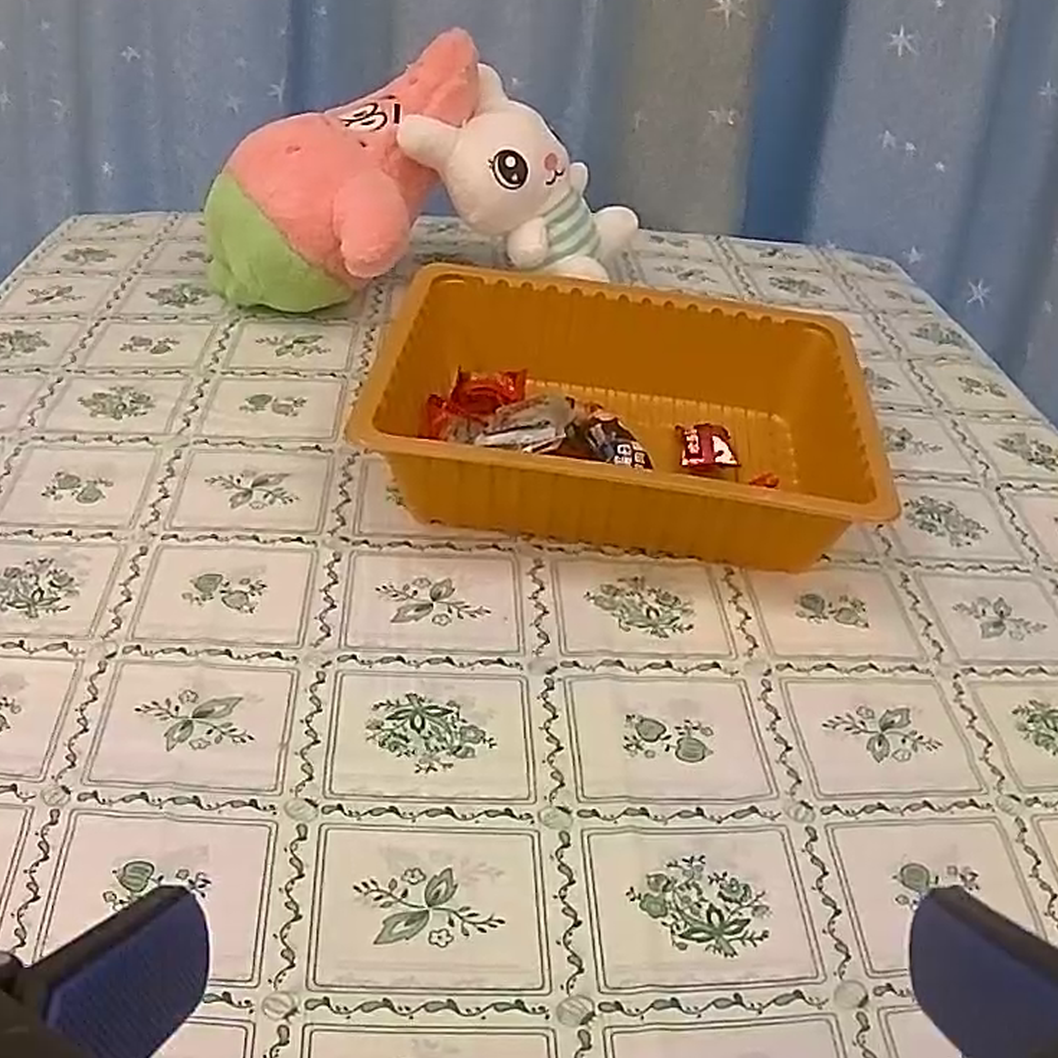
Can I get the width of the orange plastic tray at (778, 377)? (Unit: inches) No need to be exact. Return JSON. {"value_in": 11}
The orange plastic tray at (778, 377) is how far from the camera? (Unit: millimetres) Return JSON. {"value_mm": 658}
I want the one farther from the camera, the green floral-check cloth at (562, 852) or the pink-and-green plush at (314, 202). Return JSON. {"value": "pink-and-green plush"}
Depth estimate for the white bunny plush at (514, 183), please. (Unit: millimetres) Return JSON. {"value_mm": 708}
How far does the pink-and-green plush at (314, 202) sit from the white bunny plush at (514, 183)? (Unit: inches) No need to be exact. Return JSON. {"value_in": 6}
